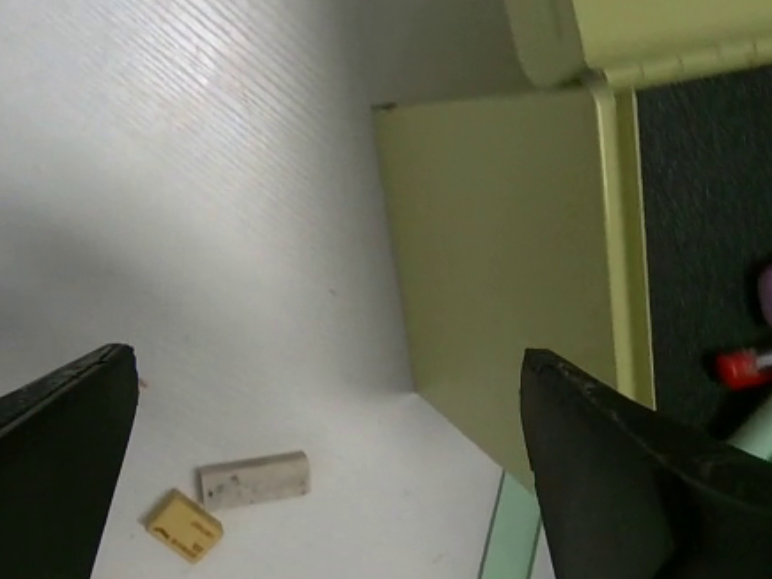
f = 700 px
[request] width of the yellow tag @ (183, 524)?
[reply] It measures about 3.3 cm.
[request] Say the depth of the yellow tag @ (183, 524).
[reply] Maybe 33.8 cm.
